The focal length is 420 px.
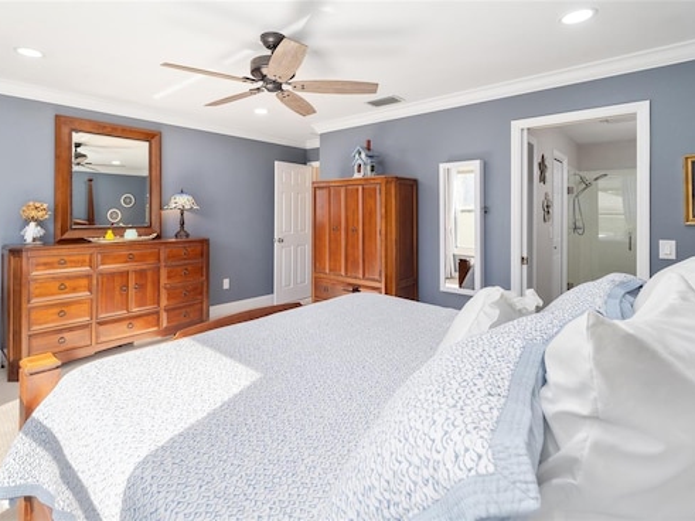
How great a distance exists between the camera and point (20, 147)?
3.44 metres

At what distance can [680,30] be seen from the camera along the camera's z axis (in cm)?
277

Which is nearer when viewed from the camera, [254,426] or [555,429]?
[555,429]

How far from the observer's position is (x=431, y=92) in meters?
3.89

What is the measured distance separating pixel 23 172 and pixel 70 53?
4.32 feet

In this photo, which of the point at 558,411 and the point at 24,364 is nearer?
the point at 558,411

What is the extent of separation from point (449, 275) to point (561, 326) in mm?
3182

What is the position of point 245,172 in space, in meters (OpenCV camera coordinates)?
(-1.34, -1.16, 5.37)

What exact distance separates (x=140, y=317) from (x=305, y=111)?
8.03 ft

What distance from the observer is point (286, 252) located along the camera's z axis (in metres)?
5.80

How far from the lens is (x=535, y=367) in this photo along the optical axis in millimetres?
719

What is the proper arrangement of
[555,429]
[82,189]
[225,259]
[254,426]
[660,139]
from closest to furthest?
1. [555,429]
2. [254,426]
3. [660,139]
4. [82,189]
5. [225,259]

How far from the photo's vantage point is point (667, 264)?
313 cm

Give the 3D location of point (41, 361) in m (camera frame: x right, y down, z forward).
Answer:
(-1.07, 0.35, 1.39)

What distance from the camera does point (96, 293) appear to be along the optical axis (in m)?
3.48

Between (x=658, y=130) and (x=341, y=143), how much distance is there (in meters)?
2.93

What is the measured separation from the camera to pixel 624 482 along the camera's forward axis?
0.59 meters

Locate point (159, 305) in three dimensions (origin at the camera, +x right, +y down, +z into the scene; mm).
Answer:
(-1853, 437, 3967)

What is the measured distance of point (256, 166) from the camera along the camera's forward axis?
5.51 metres

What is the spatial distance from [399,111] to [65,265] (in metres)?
3.45

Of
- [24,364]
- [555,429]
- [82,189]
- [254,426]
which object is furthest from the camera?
[82,189]

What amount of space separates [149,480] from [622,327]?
910mm
